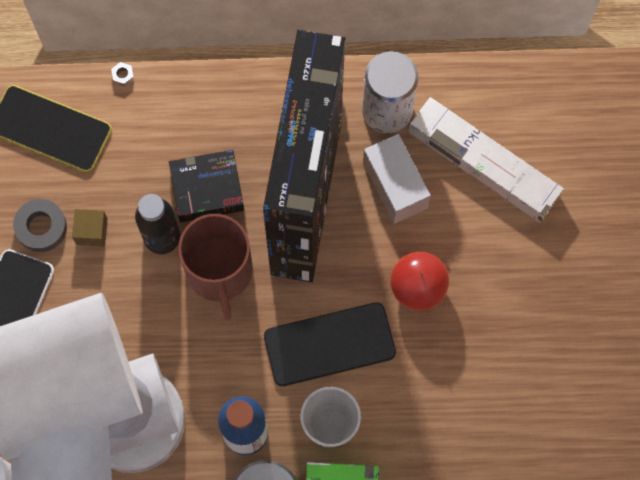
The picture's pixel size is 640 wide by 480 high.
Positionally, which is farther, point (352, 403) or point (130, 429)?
point (352, 403)

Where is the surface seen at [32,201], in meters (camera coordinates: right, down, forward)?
(-0.363, -0.049, 1.939)

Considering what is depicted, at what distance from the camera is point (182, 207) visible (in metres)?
1.927

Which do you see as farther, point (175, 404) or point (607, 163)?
point (607, 163)

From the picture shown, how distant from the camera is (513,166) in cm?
193.8

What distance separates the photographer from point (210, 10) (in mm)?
2564

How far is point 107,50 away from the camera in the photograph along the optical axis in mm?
2708

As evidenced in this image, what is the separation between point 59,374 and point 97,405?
0.037 metres

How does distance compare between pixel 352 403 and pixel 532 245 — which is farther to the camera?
pixel 532 245

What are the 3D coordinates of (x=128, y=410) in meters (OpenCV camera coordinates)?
(-0.141, 0.125, 1.129)

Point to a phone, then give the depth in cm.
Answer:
(52,129), 197.6 cm

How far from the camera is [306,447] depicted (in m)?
1.876

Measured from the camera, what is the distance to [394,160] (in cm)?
191.6

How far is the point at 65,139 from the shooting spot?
1.973 m

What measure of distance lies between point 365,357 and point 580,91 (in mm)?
453

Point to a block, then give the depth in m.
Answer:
[89, 227], 1.912 m

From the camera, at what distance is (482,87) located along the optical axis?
6.569 ft

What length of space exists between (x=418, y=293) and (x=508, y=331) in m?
0.135

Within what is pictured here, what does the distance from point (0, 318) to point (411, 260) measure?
51.5 cm
